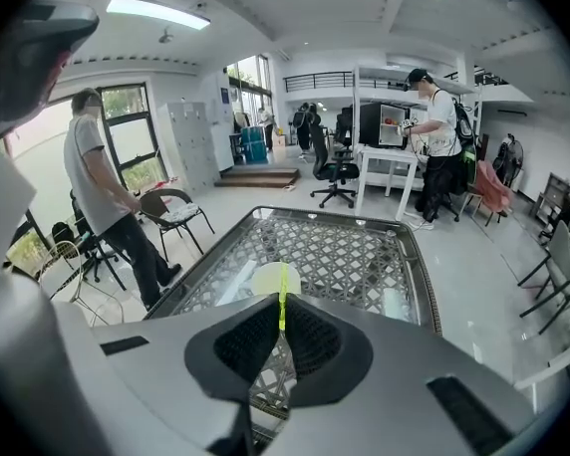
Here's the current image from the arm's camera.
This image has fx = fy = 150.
[request] what's the real distance the surface at column 200, row 234 to the surface at column 259, row 211
Roughly is fine.
[reply] 1.4 m
[request] The surface at column 339, row 296 is how far from the camera? Roughly is fine.
[reply] 0.3 m
[request] Camera distance of the surface at column 263, row 160? Roughly is fine.
[reply] 3.6 m
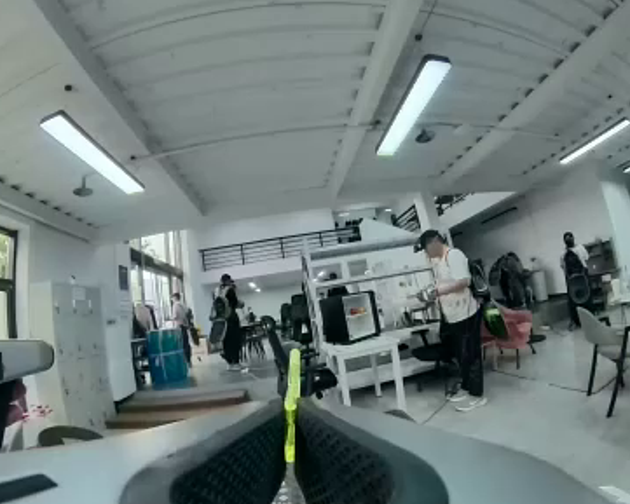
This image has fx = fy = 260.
[request] what's the real distance the surface at column 417, row 204 to the surface at column 100, row 361
Roughly is fine.
[reply] 5.0 m
[request] The surface at column 60, row 333 is how far from the camera? Roughly is fine.
[reply] 2.0 m
[request] Camera distance of the surface at column 349, row 79? Roughly is fine.
[reply] 2.0 m
